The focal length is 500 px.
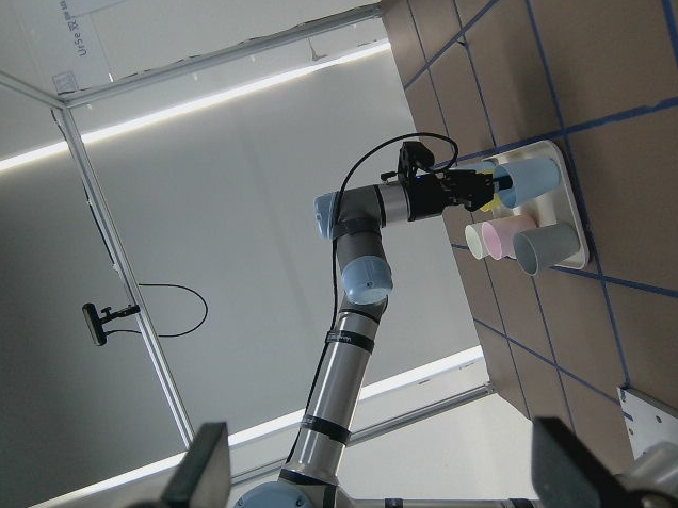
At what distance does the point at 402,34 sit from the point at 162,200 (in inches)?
67.96

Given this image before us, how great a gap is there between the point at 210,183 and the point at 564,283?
2.07 metres

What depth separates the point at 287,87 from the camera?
8.484 feet

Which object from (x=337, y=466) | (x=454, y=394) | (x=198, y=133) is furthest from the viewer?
(x=198, y=133)

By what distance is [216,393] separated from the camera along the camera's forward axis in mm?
2738

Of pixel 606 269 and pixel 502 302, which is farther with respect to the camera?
pixel 502 302

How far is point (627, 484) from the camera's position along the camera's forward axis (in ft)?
2.32

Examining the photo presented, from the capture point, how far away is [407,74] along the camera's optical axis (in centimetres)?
135.2

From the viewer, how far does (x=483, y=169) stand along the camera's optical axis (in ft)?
3.25

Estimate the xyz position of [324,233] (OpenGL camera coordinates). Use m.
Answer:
(-0.023, 0.033, -0.800)

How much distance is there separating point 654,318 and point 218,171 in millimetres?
2257

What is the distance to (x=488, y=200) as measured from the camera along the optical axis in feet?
2.62

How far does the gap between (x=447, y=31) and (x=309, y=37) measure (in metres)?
0.58

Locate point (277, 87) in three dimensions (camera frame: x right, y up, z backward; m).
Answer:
(-0.319, 0.866, -2.582)

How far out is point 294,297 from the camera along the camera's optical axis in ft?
8.88

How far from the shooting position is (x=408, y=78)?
1.36 metres

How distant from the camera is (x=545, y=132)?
0.81 metres

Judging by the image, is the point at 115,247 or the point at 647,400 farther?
the point at 115,247

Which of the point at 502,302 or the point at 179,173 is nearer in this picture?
the point at 502,302

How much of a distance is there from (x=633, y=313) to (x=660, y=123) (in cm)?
29.9

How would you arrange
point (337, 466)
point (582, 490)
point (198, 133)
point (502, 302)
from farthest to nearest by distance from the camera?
point (198, 133)
point (502, 302)
point (337, 466)
point (582, 490)

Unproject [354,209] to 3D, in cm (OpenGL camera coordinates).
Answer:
(2.5, 7.1, -78.7)

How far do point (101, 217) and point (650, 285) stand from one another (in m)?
1.32
